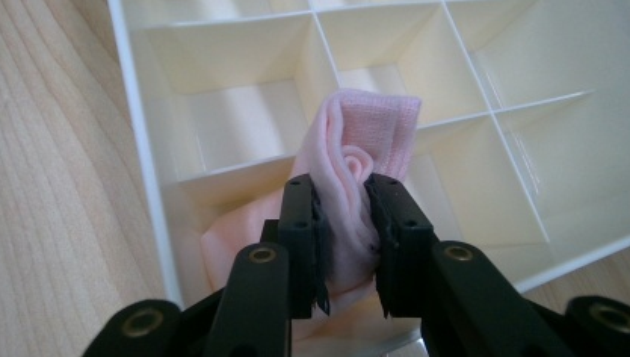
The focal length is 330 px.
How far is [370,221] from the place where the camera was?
8.6 cm

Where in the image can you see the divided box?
(478, 80)

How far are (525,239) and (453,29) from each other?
10.1 centimetres

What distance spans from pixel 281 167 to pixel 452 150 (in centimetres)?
10.2

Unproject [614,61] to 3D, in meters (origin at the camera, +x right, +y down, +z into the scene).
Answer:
(0.140, -0.055, 0.154)

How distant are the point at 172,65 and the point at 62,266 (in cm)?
9.4

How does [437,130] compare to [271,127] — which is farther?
[271,127]

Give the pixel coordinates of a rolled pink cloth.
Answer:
[357, 171]

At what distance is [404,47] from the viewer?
0.183 metres

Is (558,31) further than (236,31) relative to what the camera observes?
Yes

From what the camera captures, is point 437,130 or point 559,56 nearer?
point 437,130

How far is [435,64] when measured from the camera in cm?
16.9

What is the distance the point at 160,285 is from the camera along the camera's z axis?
0.454 ft

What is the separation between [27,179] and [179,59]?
82mm

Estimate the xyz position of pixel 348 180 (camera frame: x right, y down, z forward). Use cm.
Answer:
(0.9, 0.1, 8.8)

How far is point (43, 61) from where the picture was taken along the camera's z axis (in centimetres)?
15.2

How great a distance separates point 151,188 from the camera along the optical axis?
0.076 m

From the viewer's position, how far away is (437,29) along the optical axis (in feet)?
0.533

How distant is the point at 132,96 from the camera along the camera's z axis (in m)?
0.081
